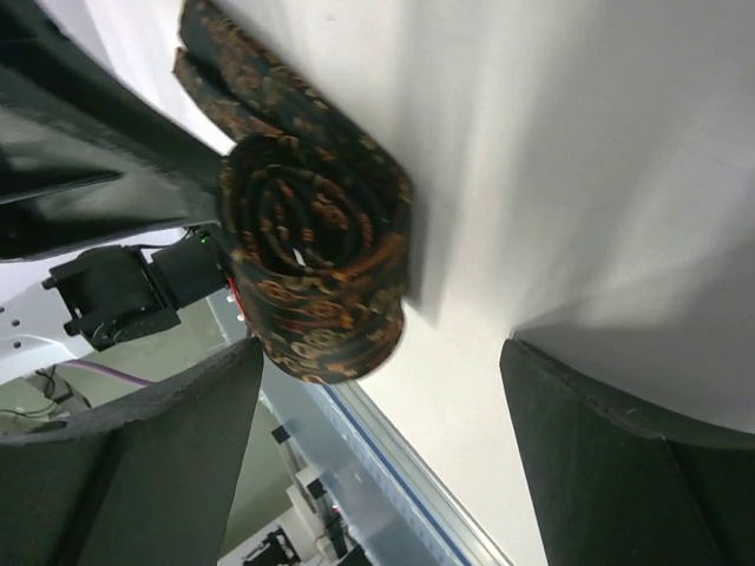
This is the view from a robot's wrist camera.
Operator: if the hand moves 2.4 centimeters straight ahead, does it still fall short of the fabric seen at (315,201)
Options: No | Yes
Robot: Yes
